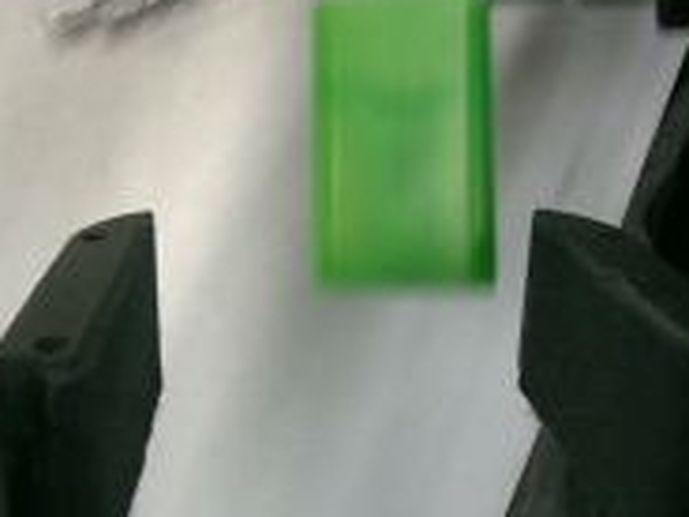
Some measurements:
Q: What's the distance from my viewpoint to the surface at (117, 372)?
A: 83 millimetres.
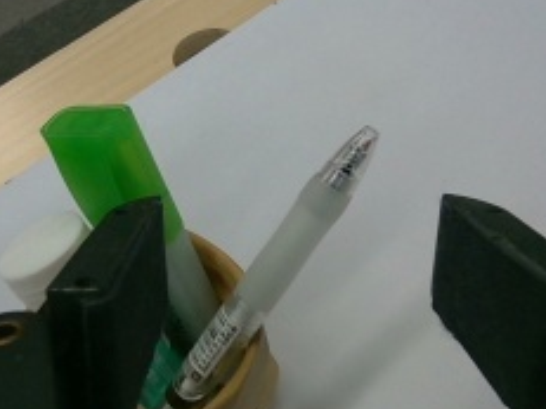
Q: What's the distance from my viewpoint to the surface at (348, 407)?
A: 206 millimetres.
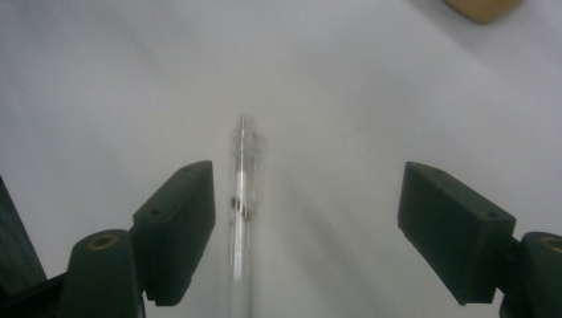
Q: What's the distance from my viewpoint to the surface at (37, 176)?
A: 180 millimetres.
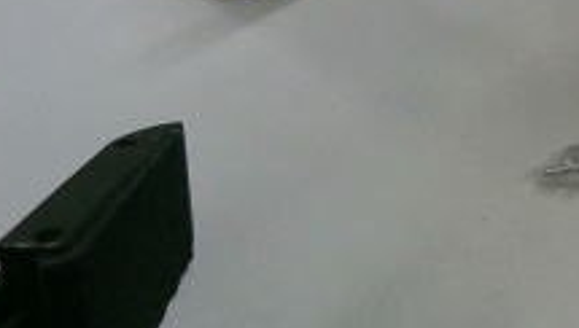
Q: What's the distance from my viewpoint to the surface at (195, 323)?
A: 198 millimetres.
